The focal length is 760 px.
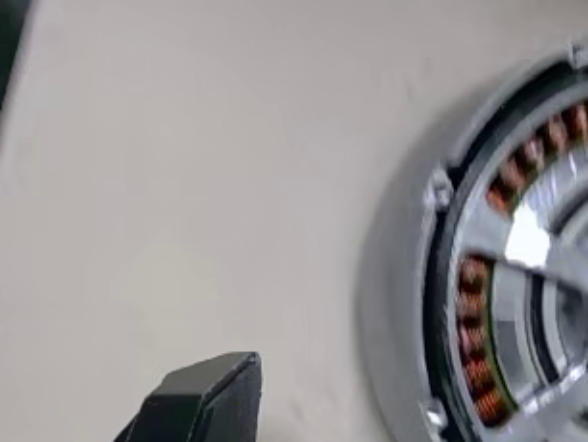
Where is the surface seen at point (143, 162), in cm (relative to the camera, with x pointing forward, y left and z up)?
(13.5, 2.6, 1.0)

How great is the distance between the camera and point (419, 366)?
12.1cm

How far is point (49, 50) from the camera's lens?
13.1cm

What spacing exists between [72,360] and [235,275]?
3.1cm

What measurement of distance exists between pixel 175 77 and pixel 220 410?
7.3 centimetres

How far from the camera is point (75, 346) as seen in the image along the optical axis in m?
0.128

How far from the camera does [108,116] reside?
134mm

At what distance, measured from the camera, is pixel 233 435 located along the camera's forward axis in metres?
0.086

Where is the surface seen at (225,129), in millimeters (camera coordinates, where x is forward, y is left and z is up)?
(138, 12, 16)

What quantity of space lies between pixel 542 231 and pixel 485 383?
0.027m

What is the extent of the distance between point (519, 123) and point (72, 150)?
0.075 metres

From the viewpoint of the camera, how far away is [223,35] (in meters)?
0.140

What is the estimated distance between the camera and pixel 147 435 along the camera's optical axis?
0.242ft

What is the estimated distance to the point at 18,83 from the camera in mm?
129
